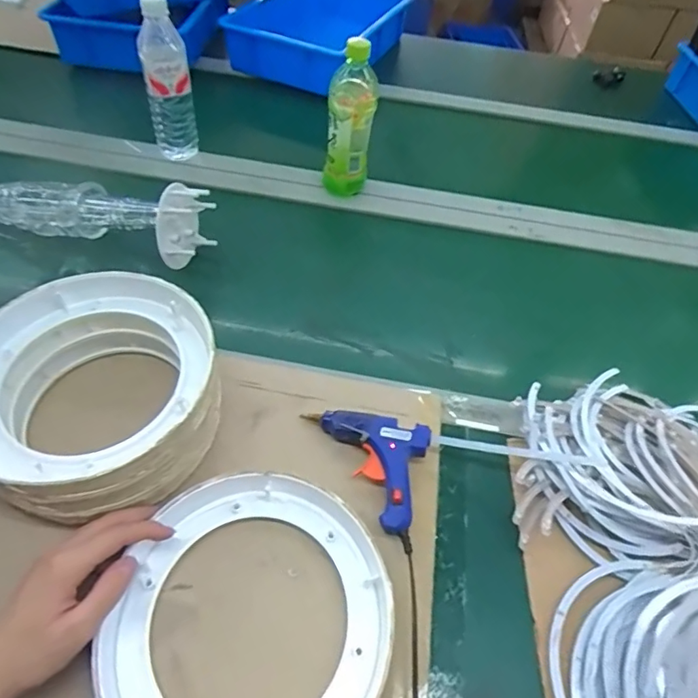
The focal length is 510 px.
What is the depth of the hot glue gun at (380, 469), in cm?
48.7
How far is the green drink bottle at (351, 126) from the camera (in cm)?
71.4
